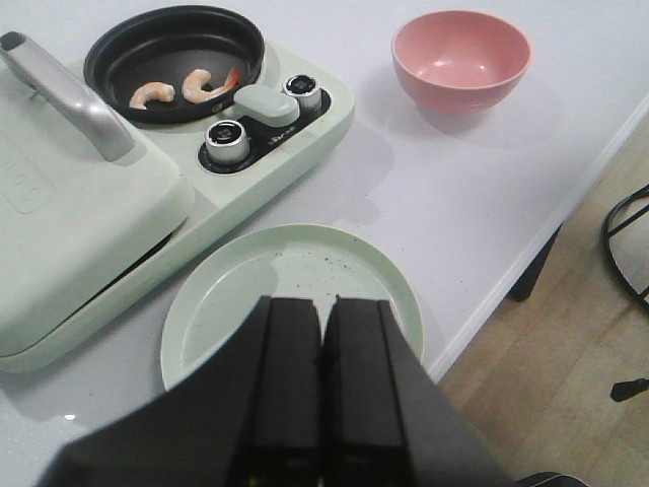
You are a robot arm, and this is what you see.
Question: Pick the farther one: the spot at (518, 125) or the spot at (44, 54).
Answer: The spot at (518, 125).

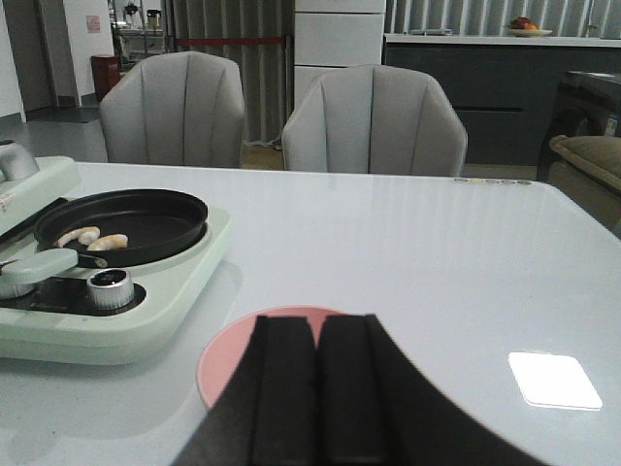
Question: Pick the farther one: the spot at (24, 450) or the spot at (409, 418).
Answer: The spot at (24, 450).

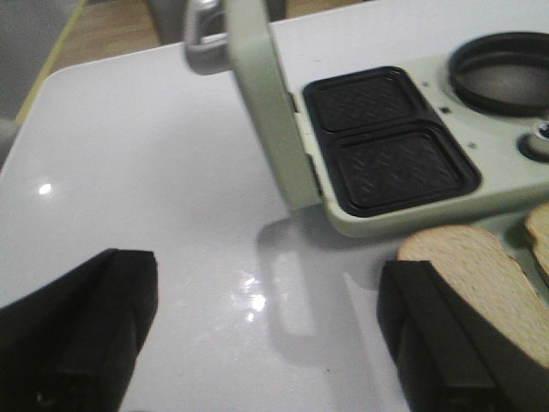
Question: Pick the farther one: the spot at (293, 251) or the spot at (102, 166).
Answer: The spot at (102, 166).

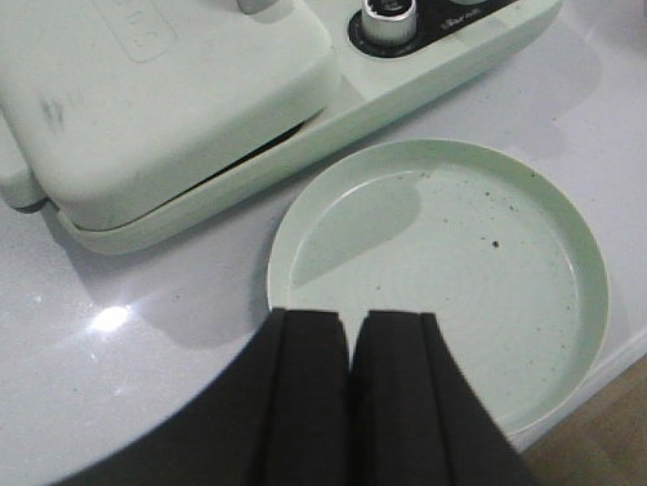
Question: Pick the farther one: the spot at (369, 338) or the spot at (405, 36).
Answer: The spot at (405, 36).

